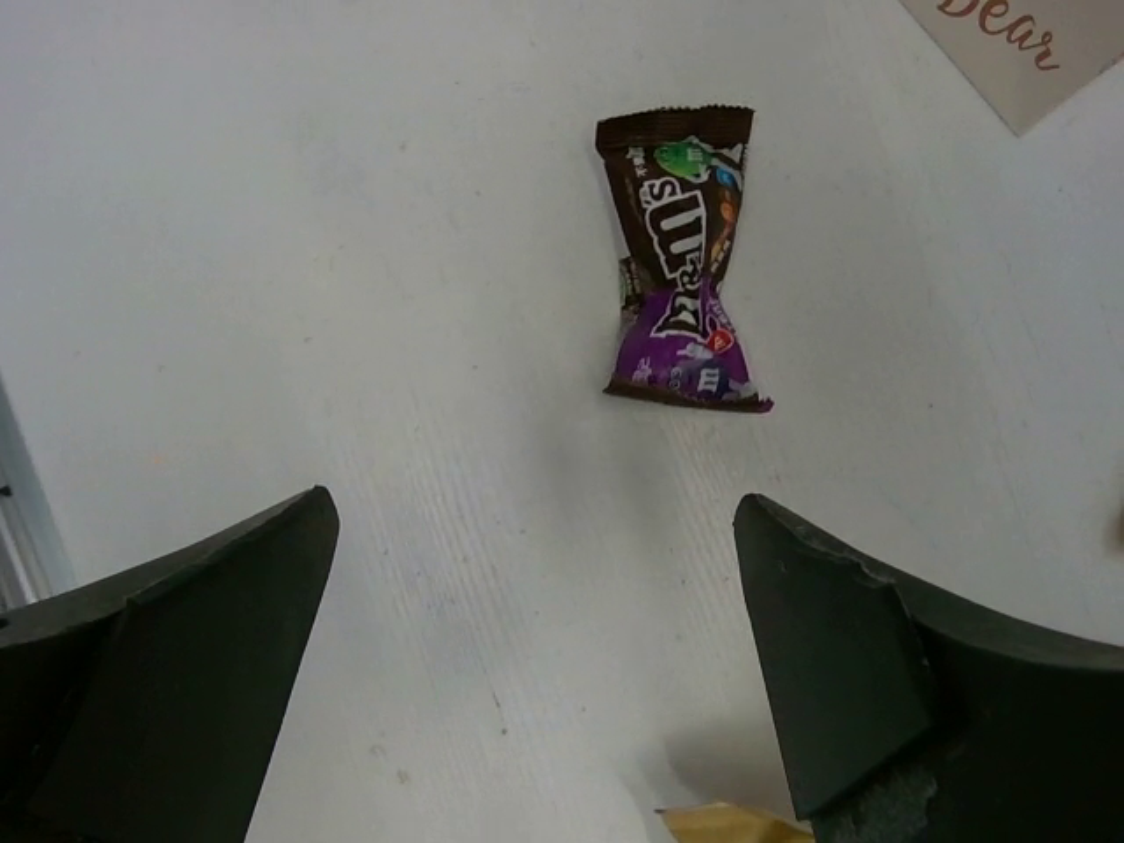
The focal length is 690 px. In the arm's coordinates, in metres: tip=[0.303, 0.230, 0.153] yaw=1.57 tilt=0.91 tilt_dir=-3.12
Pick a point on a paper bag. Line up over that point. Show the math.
Paper bag: pixel (1028, 53)
Spot straight below the gripper: (556, 478)
Offset right in the picture ≈ 0.184 m
Offset up in the picture ≈ 0.168 m
Picture right, in the arm's axes = (cos(yaw), sin(yaw)) = (cos(1.57), sin(1.57)) = (0.001, 1.000)
Picture up, in the arm's axes = (-sin(yaw), cos(yaw)) = (-1.000, 0.001)
Move = offset right × picture right + offset up × picture up = 0.184 × (0.001, 1.000) + 0.168 × (-1.000, 0.001) = (-0.168, 0.184) m
New position = tip + move = (0.303, 0.230) + (-0.168, 0.184) = (0.135, 0.414) m
Distance to move = √((-0.168)² + 0.184²) = 0.249 m
Lined up before moving (within 0.02 m)? 0.249 ≥ 0.02, so no
